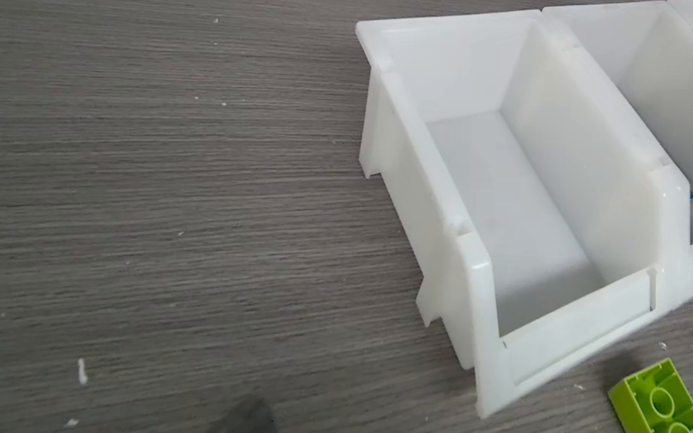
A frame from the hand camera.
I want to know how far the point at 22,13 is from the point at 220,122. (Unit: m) About 0.138 meters apart.
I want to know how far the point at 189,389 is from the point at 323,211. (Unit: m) About 0.097 meters apart.
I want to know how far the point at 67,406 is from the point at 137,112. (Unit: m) About 0.148 meters apart.
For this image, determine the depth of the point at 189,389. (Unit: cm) 25.2 centimeters or so.
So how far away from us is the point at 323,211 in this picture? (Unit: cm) Looks like 30.0 centimeters.
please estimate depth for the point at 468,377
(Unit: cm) The depth is 25.2 centimeters.
